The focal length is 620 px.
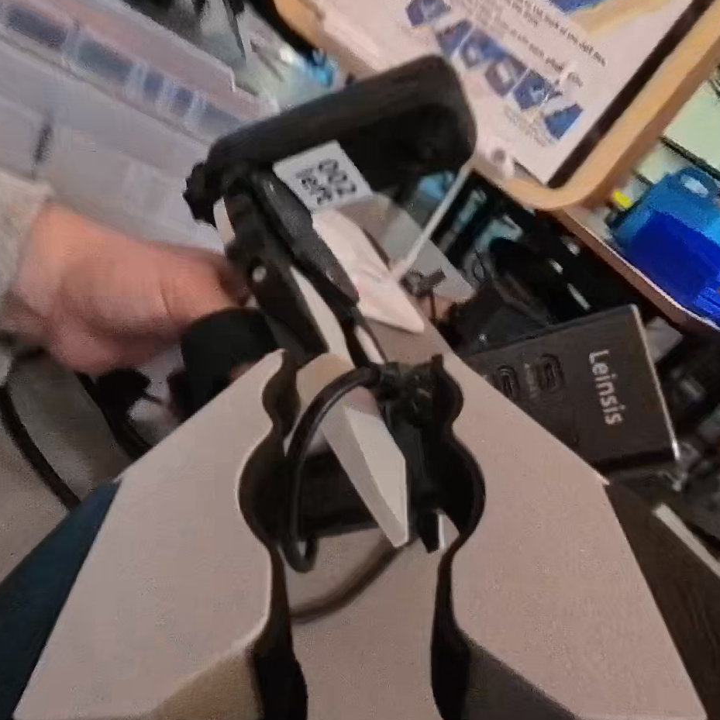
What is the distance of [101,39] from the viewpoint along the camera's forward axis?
47.1 cm

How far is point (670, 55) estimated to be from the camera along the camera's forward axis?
0.510 meters

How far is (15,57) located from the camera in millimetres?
291

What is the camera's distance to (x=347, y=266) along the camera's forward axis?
2.031 ft

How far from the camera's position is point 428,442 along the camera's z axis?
205 millimetres

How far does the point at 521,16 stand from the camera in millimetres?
529

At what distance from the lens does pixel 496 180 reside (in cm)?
53.9

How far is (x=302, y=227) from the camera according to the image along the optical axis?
0.262 m

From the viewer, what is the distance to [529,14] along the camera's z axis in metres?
0.528

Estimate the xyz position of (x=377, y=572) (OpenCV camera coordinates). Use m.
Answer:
(0.009, 0.109, 0.308)
